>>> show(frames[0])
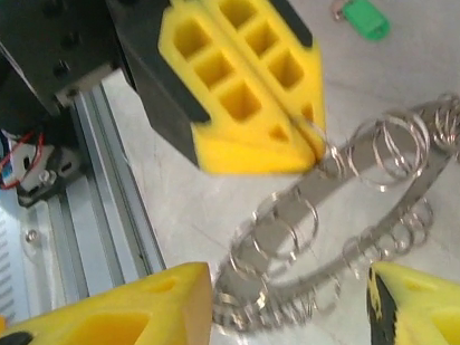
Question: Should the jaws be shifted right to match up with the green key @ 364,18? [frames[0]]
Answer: yes

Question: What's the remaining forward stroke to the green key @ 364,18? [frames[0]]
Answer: 10.9 in

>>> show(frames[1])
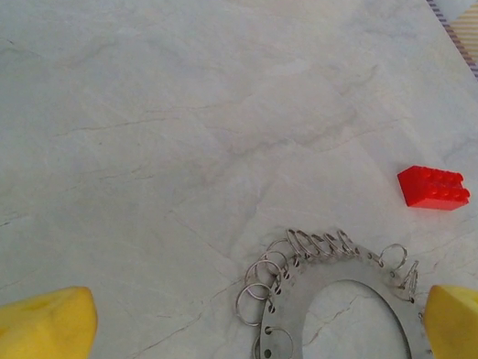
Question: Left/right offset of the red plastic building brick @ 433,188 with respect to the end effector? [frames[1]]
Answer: right 5.9 in

